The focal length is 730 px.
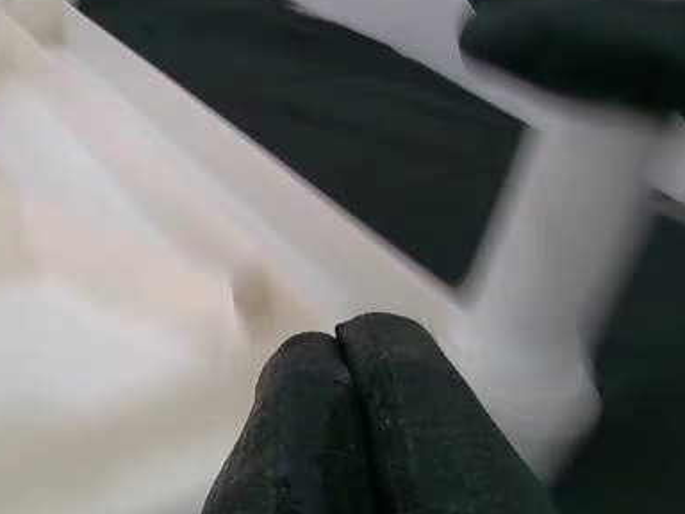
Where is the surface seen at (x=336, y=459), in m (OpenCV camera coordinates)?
(-0.001, 0.018, 0.065)

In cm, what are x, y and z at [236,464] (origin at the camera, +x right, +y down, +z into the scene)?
(-1.0, 2.0, 7.0)

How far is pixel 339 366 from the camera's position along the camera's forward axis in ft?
0.269

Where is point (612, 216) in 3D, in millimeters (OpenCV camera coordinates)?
(76, -11, 210)

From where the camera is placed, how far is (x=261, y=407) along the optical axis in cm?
7.6

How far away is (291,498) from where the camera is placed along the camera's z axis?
0.061m

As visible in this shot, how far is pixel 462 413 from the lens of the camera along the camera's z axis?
7.2cm

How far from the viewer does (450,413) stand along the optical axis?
71mm

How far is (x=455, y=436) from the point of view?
6.8cm

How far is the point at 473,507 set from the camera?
0.061 m

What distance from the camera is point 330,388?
0.245ft

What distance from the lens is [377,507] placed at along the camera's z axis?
64 millimetres
